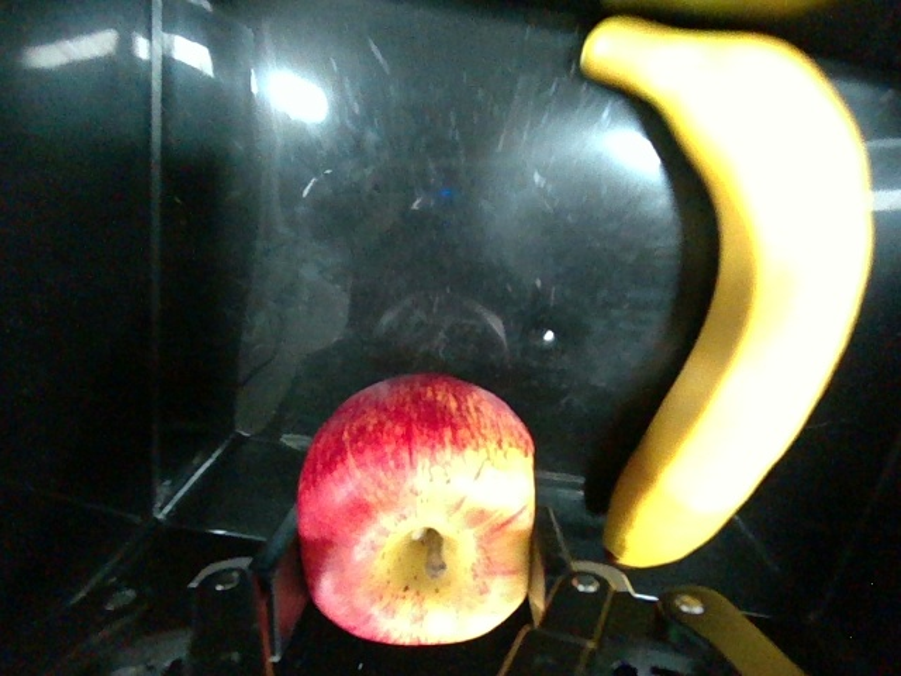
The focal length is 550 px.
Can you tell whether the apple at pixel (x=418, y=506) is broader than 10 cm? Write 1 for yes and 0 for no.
0
